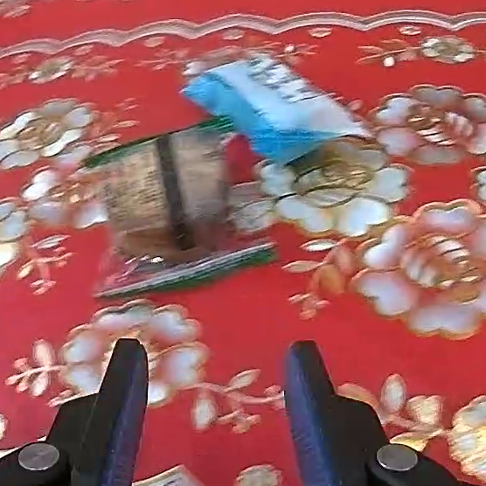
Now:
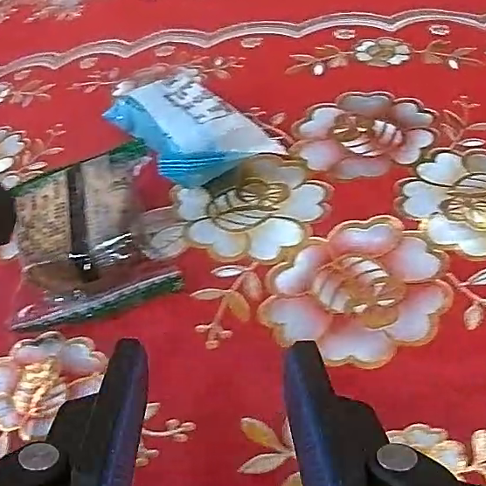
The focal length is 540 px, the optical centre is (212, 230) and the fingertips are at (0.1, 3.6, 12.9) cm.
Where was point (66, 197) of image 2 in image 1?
[158, 165]
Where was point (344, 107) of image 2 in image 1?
[417, 97]
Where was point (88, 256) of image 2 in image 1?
[184, 224]
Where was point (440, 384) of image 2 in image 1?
out of view
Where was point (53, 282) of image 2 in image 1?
[143, 250]
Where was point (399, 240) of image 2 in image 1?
[478, 223]
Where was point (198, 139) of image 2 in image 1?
[289, 117]
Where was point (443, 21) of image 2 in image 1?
out of view
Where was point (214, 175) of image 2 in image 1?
[299, 154]
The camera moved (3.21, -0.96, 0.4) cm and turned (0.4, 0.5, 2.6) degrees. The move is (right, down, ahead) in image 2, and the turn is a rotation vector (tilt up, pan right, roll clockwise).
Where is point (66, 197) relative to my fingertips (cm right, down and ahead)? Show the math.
Same point in image 1: (158, 165)
Lens distortion: small
Corrected for the turn = (158, 165) rotated by (-0.4, -0.5, -2.6) degrees = (150, 171)
Parallax in x = 150 - 66 = 84 px
Pixels from centre = 150 - 212 = -62 px
Depth = (focal length * move right - pixels from centre * move ahead) / parallax = (540 * 3.21 - (-62) * 0.4) / 84 = (1733.4 - (-24.8)) / 84 = 1758.2 / 84 = 20.9 cm
Right of the camera ~ -5.8 cm
Down from the camera ~ -1.3 cm
Offset = (right, down, depth) - fingertips = (-5.8, -1.3, 20.9) - (0.1, 3.6, 12.9) = (-5.9, -4.9, 8.0) cm
Would the fingertips close on that exact spot? no
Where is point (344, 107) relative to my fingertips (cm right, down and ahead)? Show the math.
Same point in image 1: (417, 97)
Lens distortion: too large to triangulate
Depth ~ 23.3 cm
Right of the camera ~ 5.9 cm
Down from the camera ~ -5.5 cm
Offset = (right, down, depth) - fingertips = (5.9, -5.5, 23.3) - (0.1, 3.6, 12.9) = (5.8, -9.1, 10.4) cm
Would the fingertips close on that exact spot? no
